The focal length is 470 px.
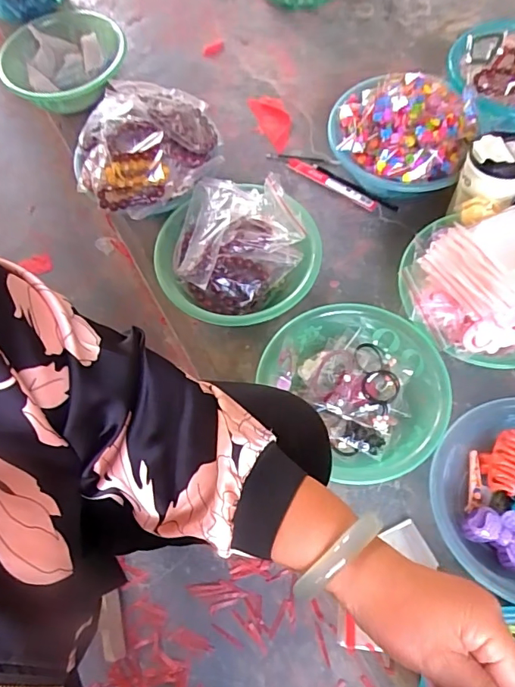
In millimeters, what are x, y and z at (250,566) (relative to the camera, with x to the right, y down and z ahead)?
(-12, 366, 730)

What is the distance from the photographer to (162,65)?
3.442 feet

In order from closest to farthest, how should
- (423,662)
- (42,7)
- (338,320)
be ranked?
(423,662) → (338,320) → (42,7)

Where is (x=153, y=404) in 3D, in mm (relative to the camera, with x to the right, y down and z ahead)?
(-72, 43, 317)

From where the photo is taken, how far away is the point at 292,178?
0.873 m

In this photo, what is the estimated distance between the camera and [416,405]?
0.643 metres

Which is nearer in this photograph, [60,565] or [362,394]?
[60,565]

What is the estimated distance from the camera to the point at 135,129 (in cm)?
77.4

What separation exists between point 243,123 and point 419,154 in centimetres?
36.2

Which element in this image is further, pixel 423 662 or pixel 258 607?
pixel 258 607

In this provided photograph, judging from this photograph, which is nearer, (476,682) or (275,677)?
(476,682)

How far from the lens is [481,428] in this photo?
0.617m

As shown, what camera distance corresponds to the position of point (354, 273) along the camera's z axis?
767mm

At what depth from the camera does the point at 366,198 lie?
0.838 m

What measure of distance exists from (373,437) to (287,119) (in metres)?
0.625

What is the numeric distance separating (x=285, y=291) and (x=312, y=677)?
1.934 ft

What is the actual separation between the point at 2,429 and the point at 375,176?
2.226 feet

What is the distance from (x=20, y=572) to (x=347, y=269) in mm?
647

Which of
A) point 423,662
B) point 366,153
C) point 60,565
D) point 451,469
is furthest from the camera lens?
point 366,153

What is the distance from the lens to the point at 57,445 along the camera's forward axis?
0.277m

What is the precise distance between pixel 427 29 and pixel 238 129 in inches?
17.54

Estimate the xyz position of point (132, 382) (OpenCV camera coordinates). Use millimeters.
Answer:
(-85, 27, 312)

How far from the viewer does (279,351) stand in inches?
24.71
